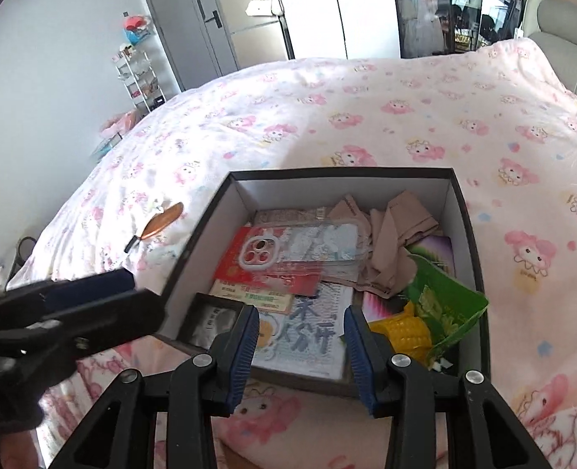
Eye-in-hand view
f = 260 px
Is the spot at (x=365, y=290) in excess of 0.4 m from the lens? (yes/no) -> no
The spot at (x=383, y=420) is how far from the spot at (x=183, y=225)? -> 0.434 m
Could you tell me how far apart the spot at (x=365, y=290) and the spot at (x=299, y=405) really are? -> 0.141 m
Depth comparison between the spot at (x=223, y=169) and the spot at (x=379, y=389): which is farther? -> the spot at (x=223, y=169)
which of the spot at (x=383, y=420) and the spot at (x=299, y=405) does the camera see from farther away -> the spot at (x=299, y=405)
Looking at this photo, is the spot at (x=183, y=225) farther from the camera than the spot at (x=371, y=218)? (yes/no) -> yes
What's the distance between the spot at (x=379, y=389) and the spot at (x=223, y=169)? -> 0.535 m
